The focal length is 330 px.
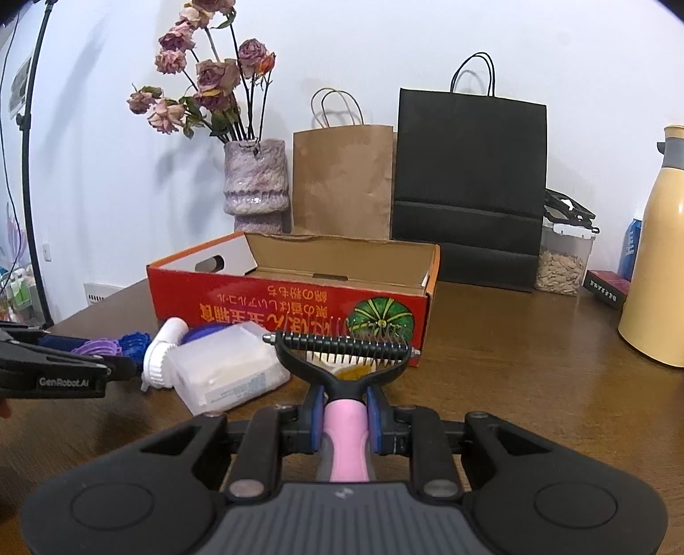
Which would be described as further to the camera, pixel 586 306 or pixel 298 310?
pixel 586 306

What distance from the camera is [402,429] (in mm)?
90

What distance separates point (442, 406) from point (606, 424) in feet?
0.502

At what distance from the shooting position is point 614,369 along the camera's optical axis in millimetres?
266

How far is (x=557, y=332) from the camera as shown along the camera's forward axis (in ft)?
1.163

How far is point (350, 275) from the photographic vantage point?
0.523 meters

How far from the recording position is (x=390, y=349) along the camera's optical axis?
0.170 meters

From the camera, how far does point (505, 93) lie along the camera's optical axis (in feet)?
1.701

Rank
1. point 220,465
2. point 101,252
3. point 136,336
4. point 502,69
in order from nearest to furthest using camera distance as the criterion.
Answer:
point 220,465 < point 136,336 < point 502,69 < point 101,252

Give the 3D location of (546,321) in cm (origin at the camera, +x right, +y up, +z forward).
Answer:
(28.1, -5.3, 38.8)

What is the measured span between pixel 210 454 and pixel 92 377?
134 millimetres

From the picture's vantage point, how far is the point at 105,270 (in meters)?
0.989

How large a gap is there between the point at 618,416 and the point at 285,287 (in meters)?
0.334

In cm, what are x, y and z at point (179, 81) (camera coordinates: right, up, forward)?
(-43.2, 54.2, 70.0)

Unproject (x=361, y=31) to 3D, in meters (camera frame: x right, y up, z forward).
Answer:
(0.039, 0.525, 0.557)

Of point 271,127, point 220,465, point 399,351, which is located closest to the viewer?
point 220,465

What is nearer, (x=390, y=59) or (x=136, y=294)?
(x=136, y=294)

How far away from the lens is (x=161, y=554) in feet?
0.099

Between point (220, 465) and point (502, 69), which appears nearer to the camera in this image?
point (220, 465)

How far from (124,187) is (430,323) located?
0.982 metres

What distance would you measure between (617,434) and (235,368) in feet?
1.034

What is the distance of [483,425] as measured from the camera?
7.8 cm

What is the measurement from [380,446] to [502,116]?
0.541m
